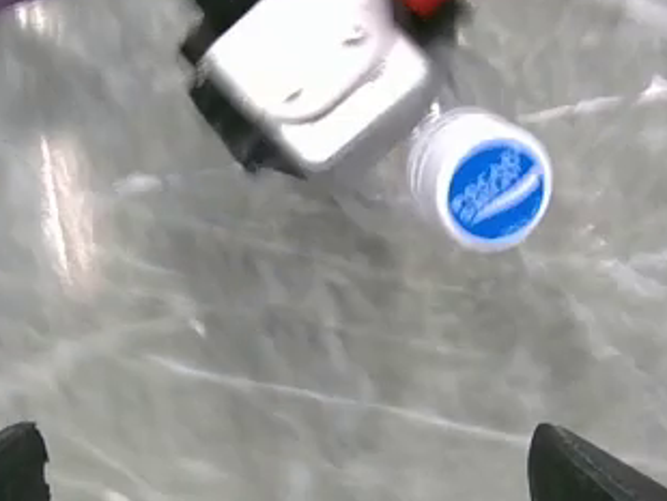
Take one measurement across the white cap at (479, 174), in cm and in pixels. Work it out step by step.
Real span ≈ 3.0 cm
Endpoints: (448, 233), (507, 123)
Span in the image = sqrt((507 - 448)^2 + (233 - 123)^2) = 125 px
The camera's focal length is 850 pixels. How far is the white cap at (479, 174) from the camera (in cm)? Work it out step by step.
Distance from the camera = focal length * real span / span in the image = 850 * 3.0 / 125 = 20.4 cm
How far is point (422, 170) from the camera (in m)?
0.211
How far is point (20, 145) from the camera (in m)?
0.476
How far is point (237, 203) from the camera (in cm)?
47.7
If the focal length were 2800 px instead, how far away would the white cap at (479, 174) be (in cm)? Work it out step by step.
Distance from the camera = focal length * real span / span in the image = 2800 * 3.0 / 125 = 67.2 cm
